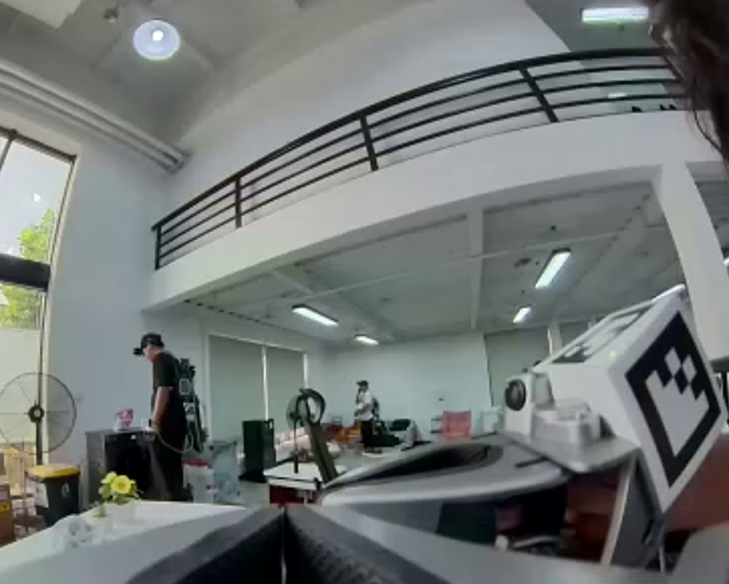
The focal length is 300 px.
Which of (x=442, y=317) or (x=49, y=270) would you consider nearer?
(x=49, y=270)

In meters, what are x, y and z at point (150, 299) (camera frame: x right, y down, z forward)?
(-2.705, -0.015, 3.270)

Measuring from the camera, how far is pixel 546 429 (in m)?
0.131

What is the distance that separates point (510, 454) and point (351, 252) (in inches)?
130.79

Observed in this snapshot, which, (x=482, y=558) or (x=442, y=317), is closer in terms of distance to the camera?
(x=482, y=558)

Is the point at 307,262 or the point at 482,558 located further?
the point at 307,262

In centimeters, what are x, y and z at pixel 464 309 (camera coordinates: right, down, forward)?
(179.5, 27.2, 560.7)

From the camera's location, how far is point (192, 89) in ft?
12.096

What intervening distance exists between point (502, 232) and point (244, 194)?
2786 mm

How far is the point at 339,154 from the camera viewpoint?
2882 millimetres

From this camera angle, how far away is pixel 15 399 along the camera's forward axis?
4.843 ft

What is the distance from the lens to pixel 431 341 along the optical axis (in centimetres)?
664.6

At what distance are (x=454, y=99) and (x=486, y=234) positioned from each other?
1.324 metres

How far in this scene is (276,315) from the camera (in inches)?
201.94

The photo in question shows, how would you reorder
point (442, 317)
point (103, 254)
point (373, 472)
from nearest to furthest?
point (373, 472), point (103, 254), point (442, 317)

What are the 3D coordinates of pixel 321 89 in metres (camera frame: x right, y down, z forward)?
(-0.363, -2.272, 3.207)

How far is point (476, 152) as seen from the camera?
2.256 m

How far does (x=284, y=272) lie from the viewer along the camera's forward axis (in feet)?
10.580

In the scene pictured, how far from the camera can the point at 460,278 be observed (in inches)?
171.34

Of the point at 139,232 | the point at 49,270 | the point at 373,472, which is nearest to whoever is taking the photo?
the point at 373,472

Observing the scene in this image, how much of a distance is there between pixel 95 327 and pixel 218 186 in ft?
7.412

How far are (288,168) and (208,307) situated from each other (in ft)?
8.370

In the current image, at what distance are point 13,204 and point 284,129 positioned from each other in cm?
329.7
